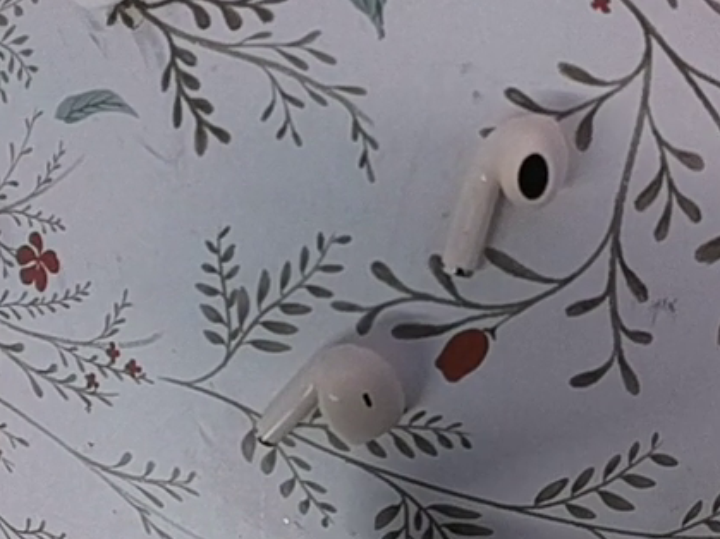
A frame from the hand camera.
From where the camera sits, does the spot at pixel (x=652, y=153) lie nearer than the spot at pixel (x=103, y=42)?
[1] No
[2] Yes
2
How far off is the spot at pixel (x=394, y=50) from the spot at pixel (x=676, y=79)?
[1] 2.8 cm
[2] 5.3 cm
2
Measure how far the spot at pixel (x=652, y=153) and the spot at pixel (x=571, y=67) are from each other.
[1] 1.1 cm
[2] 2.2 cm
2
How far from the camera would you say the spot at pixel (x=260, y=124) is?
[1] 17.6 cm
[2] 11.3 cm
2
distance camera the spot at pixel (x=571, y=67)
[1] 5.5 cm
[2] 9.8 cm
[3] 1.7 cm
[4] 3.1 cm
2
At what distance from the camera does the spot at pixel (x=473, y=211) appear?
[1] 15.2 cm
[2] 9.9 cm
2
